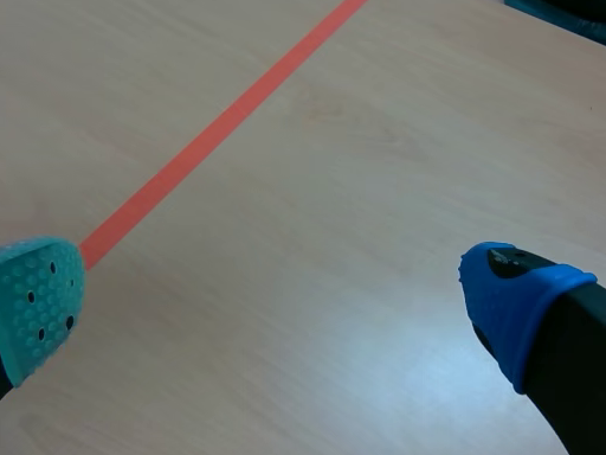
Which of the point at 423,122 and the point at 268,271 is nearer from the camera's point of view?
the point at 268,271

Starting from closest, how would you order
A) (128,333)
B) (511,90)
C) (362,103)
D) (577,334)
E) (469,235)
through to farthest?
(577,334), (128,333), (469,235), (362,103), (511,90)

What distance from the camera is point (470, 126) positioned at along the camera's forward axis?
1.417 ft

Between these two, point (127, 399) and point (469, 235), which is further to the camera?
point (469, 235)

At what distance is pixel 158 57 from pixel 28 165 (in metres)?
0.158

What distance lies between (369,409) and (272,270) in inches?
4.49

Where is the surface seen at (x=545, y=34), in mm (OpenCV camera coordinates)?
(277, -220, 526)

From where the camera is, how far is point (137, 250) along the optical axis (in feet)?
1.079

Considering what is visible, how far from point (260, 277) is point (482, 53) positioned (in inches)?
13.98

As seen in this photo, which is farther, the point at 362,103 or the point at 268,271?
the point at 362,103

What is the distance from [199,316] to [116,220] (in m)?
0.099

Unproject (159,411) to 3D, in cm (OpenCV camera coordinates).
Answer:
(-8.5, 10.9, 27.1)

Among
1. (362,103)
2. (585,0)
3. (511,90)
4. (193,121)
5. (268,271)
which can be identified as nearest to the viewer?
(268,271)

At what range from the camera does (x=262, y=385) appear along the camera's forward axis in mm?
285

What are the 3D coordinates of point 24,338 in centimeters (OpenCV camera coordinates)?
(-5.9, 2.3, 9.7)

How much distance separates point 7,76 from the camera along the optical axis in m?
0.415

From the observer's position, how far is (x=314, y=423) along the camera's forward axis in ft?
0.902

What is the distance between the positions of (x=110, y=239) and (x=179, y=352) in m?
0.100

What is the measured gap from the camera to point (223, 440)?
0.265m

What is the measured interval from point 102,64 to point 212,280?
0.815ft

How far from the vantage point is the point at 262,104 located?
0.422 metres

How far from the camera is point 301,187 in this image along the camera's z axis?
37.3cm

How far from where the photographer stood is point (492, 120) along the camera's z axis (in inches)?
17.28
